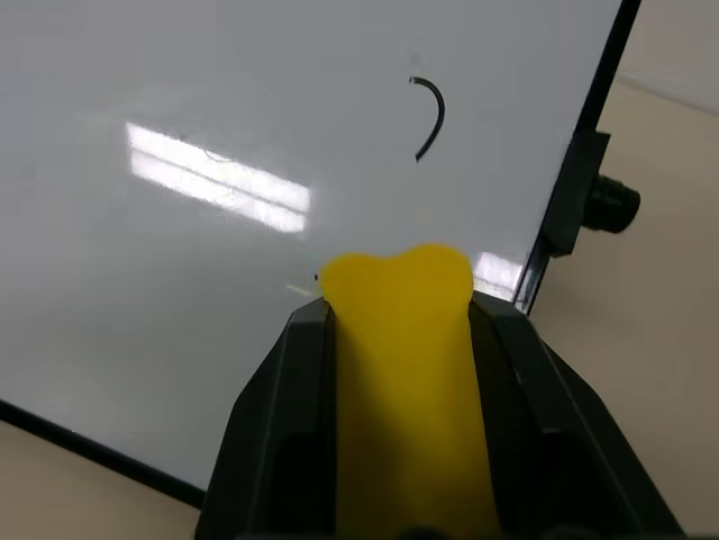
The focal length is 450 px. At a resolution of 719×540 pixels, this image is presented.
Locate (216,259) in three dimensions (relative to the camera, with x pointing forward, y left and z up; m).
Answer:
(0.119, 0.037, 0.003)

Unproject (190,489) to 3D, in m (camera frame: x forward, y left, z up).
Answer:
(0.106, 0.039, -0.053)

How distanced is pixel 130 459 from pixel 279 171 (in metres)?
0.08

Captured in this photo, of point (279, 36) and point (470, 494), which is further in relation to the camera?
point (279, 36)

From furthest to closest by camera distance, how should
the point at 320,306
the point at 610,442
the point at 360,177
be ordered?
the point at 360,177 > the point at 320,306 > the point at 610,442

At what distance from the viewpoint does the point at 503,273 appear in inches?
4.67

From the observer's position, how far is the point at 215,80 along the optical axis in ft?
0.42

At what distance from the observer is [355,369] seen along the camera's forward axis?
88 millimetres

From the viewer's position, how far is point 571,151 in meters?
0.12

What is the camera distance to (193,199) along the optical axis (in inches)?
4.83

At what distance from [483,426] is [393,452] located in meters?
0.02

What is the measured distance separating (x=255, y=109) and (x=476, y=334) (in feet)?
0.29

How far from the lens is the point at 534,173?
0.12 metres

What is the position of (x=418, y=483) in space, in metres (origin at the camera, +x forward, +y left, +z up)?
(0.081, -0.012, -0.039)

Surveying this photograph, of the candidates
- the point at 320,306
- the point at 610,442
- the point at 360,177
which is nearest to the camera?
the point at 610,442

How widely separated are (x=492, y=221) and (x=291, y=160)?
0.191 feet

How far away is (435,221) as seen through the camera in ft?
0.40

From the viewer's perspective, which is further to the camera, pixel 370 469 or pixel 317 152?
pixel 317 152

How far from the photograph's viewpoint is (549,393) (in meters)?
0.07

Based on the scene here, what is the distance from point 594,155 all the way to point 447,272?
61 mm

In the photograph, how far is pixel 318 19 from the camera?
0.431 feet

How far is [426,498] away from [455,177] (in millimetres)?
81
